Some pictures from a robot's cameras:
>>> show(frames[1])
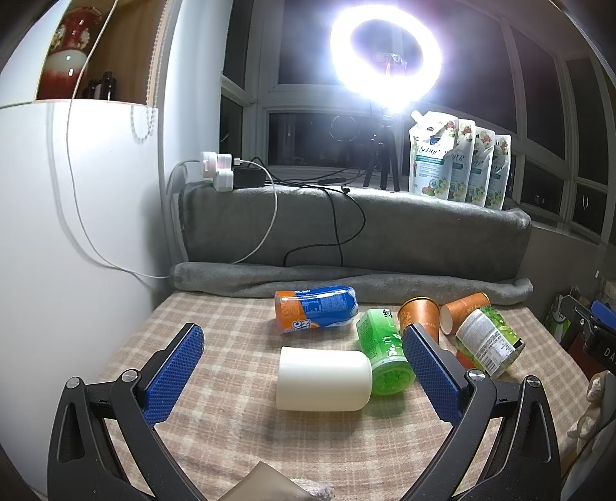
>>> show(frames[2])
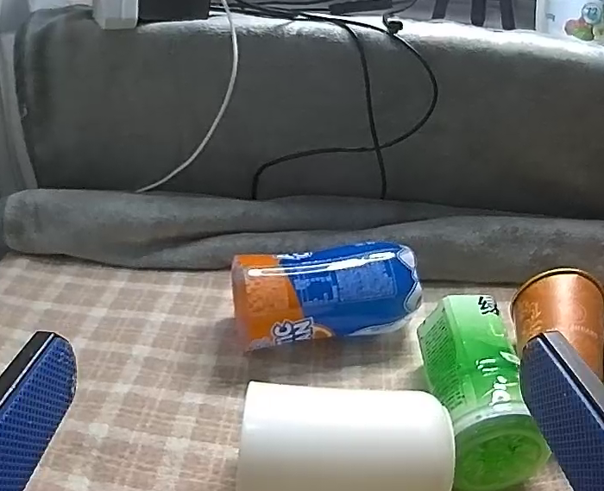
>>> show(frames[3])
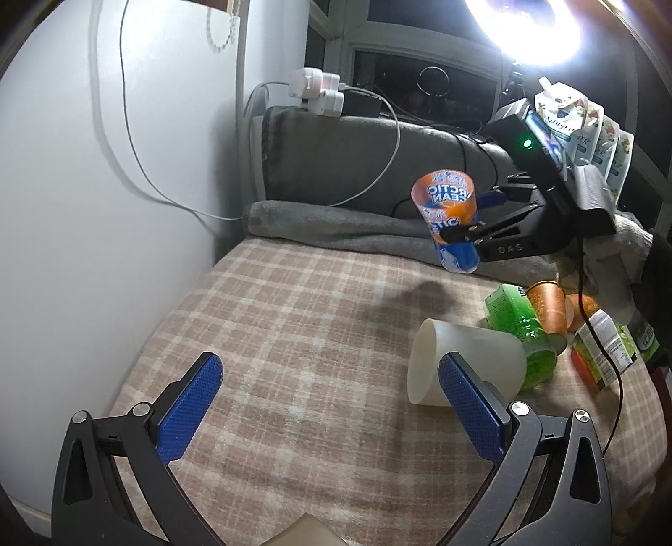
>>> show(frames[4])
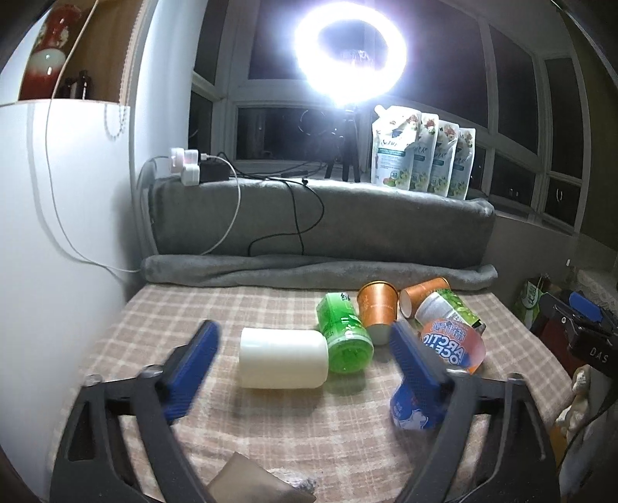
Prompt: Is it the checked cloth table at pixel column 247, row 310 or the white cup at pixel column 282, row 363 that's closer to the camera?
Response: white cup

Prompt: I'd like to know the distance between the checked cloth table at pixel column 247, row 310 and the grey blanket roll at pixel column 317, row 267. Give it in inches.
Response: 6.2

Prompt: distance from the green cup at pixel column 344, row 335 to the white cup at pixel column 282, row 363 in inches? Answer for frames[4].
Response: 3.2

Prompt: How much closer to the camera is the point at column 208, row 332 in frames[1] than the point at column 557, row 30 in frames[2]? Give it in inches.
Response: 5.7

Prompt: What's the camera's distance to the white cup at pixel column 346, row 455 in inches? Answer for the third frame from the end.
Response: 8.6

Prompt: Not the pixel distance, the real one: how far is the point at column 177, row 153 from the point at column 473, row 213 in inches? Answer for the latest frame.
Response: 26.3

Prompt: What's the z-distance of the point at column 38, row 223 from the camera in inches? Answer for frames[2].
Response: 16.9

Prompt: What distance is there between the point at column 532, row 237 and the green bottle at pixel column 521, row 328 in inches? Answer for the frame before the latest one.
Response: 4.6

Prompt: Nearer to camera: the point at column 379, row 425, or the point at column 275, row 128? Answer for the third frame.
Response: point at column 379, row 425

